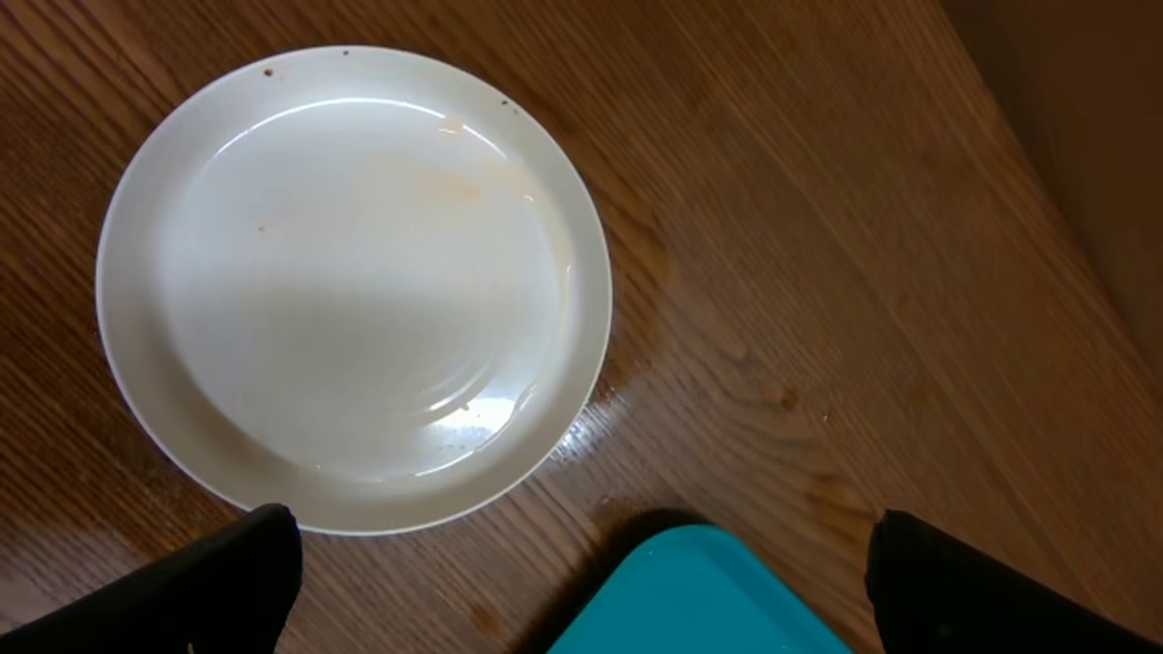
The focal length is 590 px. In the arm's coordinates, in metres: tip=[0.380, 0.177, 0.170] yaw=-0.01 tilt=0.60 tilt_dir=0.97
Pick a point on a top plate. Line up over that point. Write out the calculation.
Top plate: at (353, 282)
Spot straight below the gripper: (442, 417)
Offset right in the picture ≈ -0.038 m
Offset up in the picture ≈ 0.057 m
Picture right, in the arm's axes = (cos(yaw), sin(yaw)) = (cos(-0.01), sin(-0.01)) = (1.000, -0.010)
Picture up, in the arm's axes = (-sin(yaw), cos(yaw)) = (0.010, 1.000)
Move = offset right × picture right + offset up × picture up = -0.038 × (1.000, -0.010) + 0.057 × (0.010, 1.000) = (-0.037, 0.057) m
Target = tip + move = (0.380, 0.177) + (-0.037, 0.057) = (0.343, 0.234) m
Distance to move = √((-0.037)² + 0.057²) = 0.068 m
Lined up before moving (within 0.02 m)? 0.068 ≥ 0.02, so no
